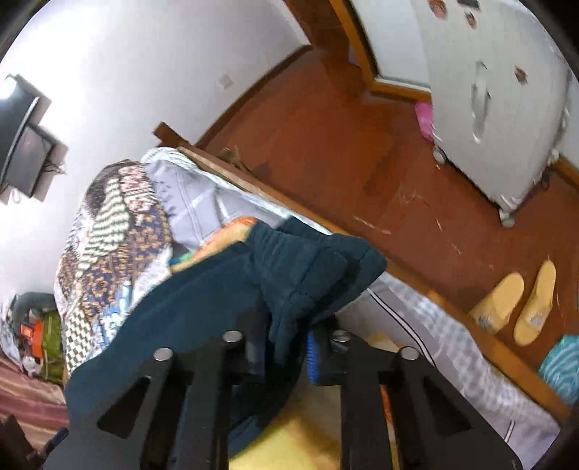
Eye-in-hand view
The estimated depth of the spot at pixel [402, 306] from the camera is 169 millimeters.
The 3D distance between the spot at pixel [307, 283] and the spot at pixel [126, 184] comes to 508 millimeters.
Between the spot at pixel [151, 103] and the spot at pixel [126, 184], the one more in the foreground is the spot at pixel [126, 184].
